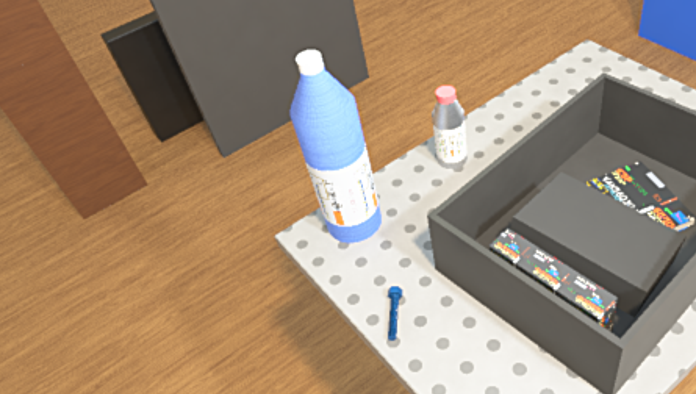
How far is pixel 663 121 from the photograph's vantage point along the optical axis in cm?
92.1

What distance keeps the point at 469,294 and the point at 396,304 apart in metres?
0.104

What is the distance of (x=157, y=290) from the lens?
7.132ft

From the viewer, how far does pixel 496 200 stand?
0.926 meters

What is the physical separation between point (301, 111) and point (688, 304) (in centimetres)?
56.4

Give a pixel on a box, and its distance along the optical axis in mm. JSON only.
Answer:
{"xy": [599, 239], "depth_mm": 803}

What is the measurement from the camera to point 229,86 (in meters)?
2.423

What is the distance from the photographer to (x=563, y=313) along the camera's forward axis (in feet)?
2.311

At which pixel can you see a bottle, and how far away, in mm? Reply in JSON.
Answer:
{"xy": [449, 130], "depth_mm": 1000}

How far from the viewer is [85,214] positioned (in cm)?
247.5

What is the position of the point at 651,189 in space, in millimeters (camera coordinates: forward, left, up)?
(919, -462, 11)

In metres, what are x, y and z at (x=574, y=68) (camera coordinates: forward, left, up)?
(1.187, -0.440, 0.250)

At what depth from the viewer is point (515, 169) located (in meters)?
0.919

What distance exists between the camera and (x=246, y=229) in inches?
90.14
